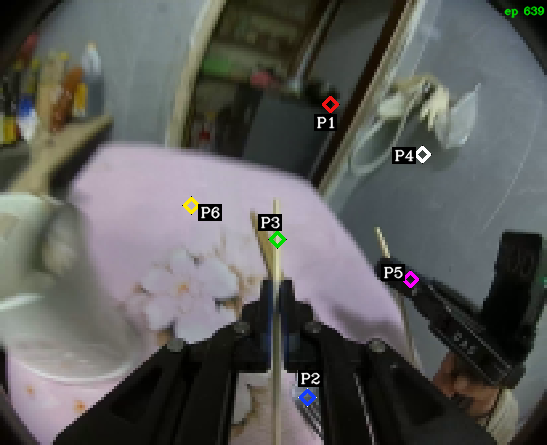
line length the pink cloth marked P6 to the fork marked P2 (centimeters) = 26.5
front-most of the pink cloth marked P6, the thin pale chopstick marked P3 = thin pale chopstick
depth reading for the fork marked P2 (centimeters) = 14.3
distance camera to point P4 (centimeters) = 62.2
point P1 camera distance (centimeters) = 106.0
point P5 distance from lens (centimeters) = 14.2
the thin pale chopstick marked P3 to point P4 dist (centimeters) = 80.1
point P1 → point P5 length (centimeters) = 123.6
